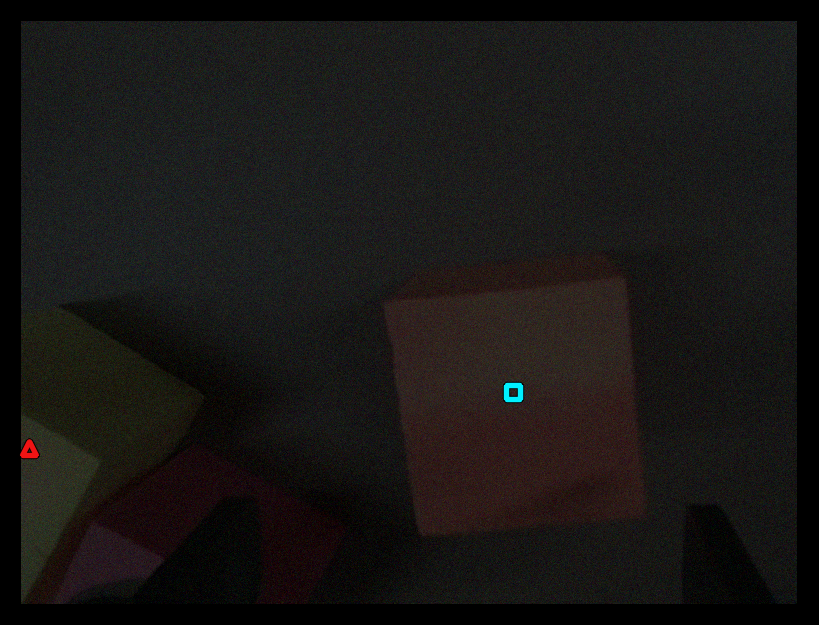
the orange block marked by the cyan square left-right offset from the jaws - 0.9 cm right.
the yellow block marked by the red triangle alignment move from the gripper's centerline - 11.5 cm left, then 1.5 cm up.
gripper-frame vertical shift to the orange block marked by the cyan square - 3.0 cm up.
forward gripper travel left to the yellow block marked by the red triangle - 2.0 cm.
